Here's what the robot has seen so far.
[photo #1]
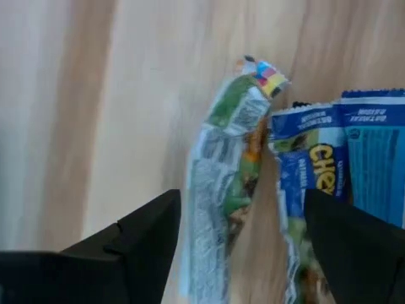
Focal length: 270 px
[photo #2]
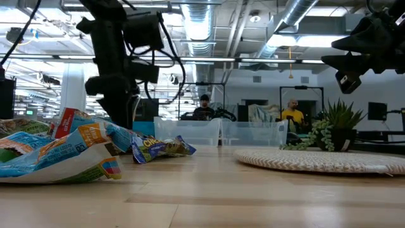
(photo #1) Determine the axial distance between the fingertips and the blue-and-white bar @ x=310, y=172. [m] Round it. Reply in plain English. 0.02 m more.
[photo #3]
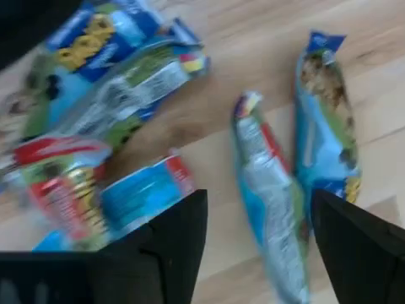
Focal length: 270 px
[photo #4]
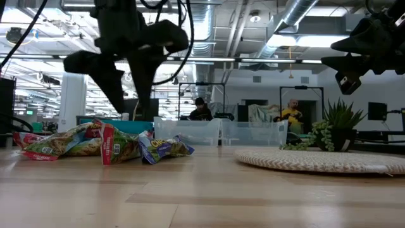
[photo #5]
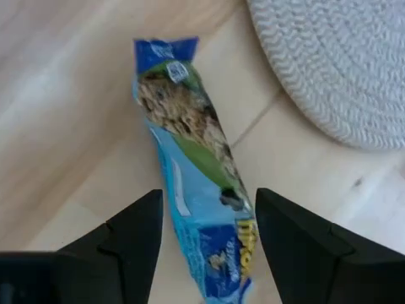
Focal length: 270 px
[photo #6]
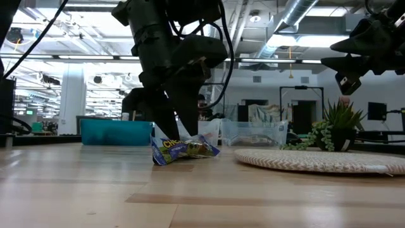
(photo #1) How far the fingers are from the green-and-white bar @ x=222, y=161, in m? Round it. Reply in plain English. It's 0.03 m.
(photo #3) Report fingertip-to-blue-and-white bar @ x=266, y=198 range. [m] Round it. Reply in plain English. Approximately 0.04 m.
